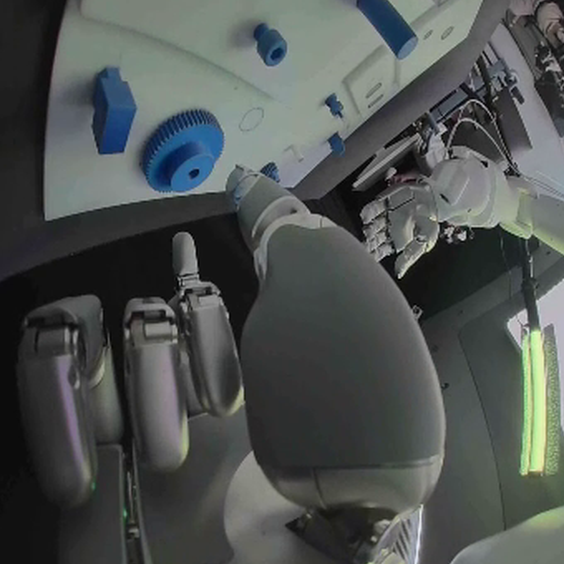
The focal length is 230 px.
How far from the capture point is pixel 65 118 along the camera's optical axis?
0.192 ft

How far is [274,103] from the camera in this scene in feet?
0.538

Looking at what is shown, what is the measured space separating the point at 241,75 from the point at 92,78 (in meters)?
0.077

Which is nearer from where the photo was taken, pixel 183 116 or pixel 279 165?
pixel 183 116

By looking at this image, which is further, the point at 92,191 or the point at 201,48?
the point at 92,191

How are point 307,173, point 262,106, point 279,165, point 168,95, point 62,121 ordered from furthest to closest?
1. point 307,173
2. point 279,165
3. point 262,106
4. point 168,95
5. point 62,121

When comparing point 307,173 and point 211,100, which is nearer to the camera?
point 211,100

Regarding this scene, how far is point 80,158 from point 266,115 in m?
0.145

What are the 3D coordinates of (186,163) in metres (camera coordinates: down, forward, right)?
(-0.060, 0.124, -0.058)

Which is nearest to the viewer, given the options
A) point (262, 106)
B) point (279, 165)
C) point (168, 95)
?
point (168, 95)

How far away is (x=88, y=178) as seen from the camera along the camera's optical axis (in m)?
0.097

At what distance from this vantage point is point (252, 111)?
0.156m

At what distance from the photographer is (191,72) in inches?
3.58

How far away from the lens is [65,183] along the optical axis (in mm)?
84

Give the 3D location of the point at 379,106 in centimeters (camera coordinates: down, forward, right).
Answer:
(-20.5, 28.3, 15.2)

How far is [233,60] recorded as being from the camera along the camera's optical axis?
0.291ft

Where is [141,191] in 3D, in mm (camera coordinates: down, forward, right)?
(-59, 149, -110)

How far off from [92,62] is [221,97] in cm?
8.4

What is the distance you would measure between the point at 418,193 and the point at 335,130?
15.8 cm

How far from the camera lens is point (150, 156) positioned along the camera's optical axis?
11.2 centimetres

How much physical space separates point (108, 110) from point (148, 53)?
3.3cm

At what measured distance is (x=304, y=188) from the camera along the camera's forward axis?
0.505 m

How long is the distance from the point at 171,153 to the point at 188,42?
0.064 metres
